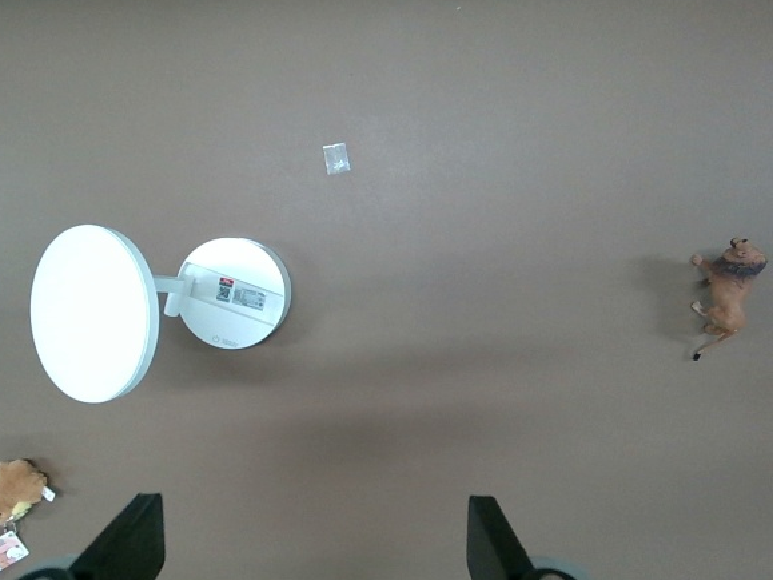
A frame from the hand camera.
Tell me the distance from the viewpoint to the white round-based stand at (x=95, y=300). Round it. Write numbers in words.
Thirty-three centimetres.
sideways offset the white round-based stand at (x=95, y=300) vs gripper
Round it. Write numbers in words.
Fifteen centimetres left.
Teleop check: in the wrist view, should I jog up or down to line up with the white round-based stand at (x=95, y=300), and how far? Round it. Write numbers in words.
Five centimetres up.
